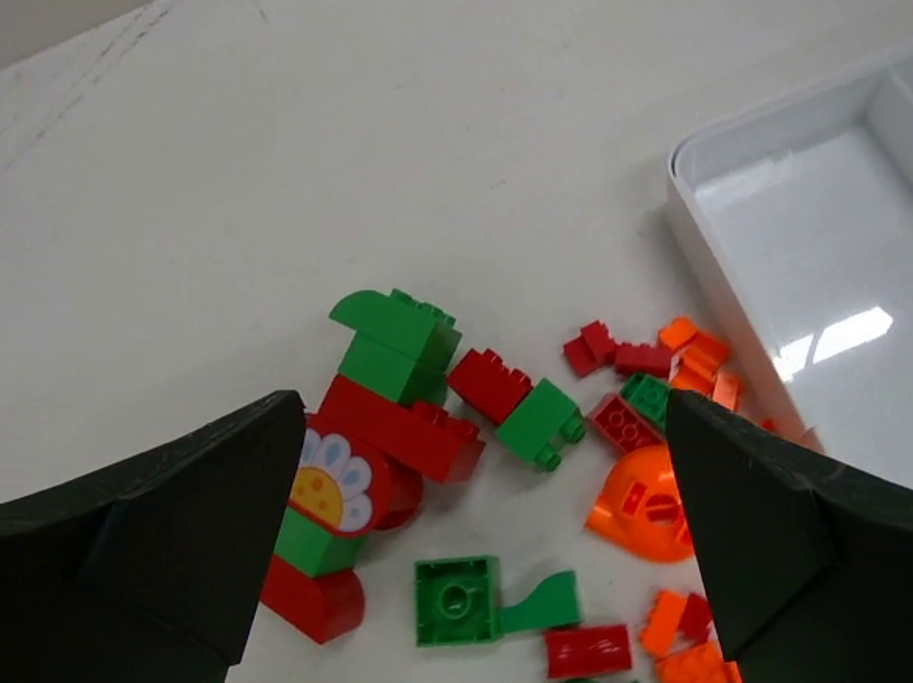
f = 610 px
Considering only the image's vertical axis, to reach the small green square brick at pixel <646, 393>, which way does the green lego at pixel <456, 588> need to move? Up
OK, so which way does the small green square brick at pixel <646, 393> need to be slid to line up with the gripper, left or right in this view? Left
Which horizontal direction does the small green square brick at pixel <646, 393> take toward the green lego at pixel <456, 588> in this image, right or left? Left
